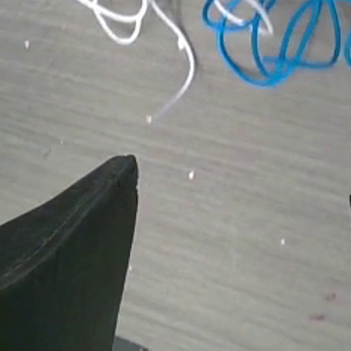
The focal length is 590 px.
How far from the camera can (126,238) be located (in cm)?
14.4

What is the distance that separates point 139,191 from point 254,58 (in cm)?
9.6

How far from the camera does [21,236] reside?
10.0 centimetres

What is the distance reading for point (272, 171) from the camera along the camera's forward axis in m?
0.243

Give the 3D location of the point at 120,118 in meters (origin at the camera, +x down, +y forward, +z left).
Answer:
(-0.026, 0.269, 0.024)

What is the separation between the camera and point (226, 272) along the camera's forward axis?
0.288 metres

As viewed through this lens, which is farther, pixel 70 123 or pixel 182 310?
pixel 182 310

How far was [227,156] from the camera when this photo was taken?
0.250 m

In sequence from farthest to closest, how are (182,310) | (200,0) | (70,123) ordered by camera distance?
(182,310) → (70,123) → (200,0)

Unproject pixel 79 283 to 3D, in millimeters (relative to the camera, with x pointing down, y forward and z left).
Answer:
(18, 108, 16)

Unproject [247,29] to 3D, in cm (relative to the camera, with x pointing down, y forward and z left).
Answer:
(-5.4, 21.5, -2.7)

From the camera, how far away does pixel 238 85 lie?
22.9 centimetres

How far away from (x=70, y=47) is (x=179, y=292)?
134 mm

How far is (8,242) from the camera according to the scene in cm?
9.8

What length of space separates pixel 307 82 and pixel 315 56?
0.011 meters

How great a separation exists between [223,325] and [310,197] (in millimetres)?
100

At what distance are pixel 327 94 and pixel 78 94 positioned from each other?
117mm

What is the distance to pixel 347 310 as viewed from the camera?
0.263 metres

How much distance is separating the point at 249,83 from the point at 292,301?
10.9cm

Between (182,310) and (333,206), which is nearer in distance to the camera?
(333,206)

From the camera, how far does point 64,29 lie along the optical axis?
0.846 feet

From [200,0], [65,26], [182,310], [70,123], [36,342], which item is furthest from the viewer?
[182,310]

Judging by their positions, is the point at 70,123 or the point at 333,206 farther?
the point at 70,123
